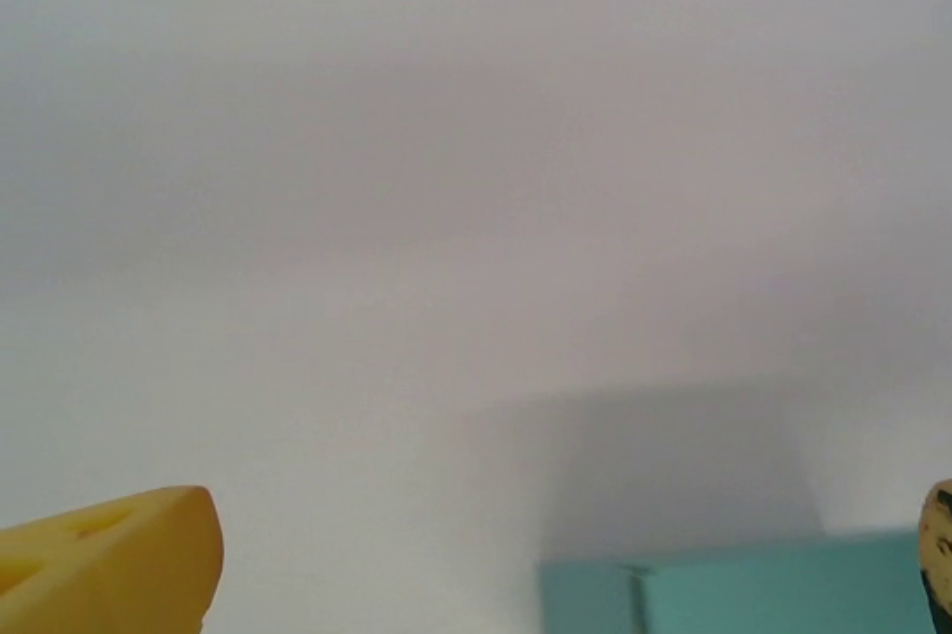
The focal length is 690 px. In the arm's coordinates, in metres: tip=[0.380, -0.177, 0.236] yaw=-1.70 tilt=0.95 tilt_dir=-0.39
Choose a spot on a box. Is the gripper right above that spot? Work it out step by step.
Box: at (760, 620)
Where the gripper would land: (395, 566)
Gap right in the picture: about 0.102 m
Gap up in the picture: about -0.017 m
Picture right, in the arm's axes = (cos(yaw), sin(yaw)) = (cos(-1.70), sin(-1.70)) = (-0.129, -0.992)
Picture up, in the arm's axes = (-sin(yaw), cos(yaw)) = (0.992, -0.129)
Move = gap right * picture right + gap up * picture up = 0.102 * (-0.129, -0.992) + (-0.017) * (0.992, -0.129) = (-0.030, -0.099) m
Target = tip + move = (0.380, -0.177) + (-0.030, -0.099) = (0.350, -0.276) m
Distance to move = sqrt((-0.030)^2 + (-0.099)^2) = 0.103 m
Lined up (within 0.02 m)? 0.103 >= 0.02, so no
